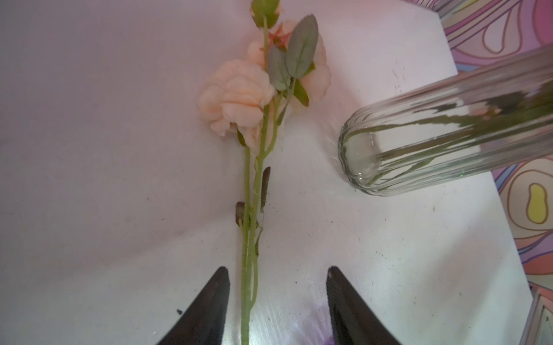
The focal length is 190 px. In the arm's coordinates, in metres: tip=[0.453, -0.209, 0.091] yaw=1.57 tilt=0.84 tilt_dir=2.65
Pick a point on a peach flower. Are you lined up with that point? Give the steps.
Peach flower: at (240, 98)
Going straight down, the gripper lands at: (232, 257)
Error right in the image ~ -0.013 m, after correcting for the viewing angle (in raw pixels, the point is right of the landing spot)
Error up in the image ~ 0.107 m
Image right, in the arm's axes = (cos(yaw), sin(yaw)) = (cos(1.57), sin(1.57)) = (0.001, 1.000)
Image up, in the arm's axes = (-sin(yaw), cos(yaw)) = (-1.000, 0.001)
Move = error right * image right + error up * image up = -0.013 * (0.001, 1.000) + 0.107 * (-1.000, 0.001) = (-0.107, -0.013) m
Target = tip + move = (0.453, -0.209) + (-0.107, -0.013) = (0.346, -0.222) m
Length of the move = sqrt((-0.107)**2 + (-0.013)**2) = 0.108 m
Lined up (within 0.02 m)? 0.108 >= 0.02, so no
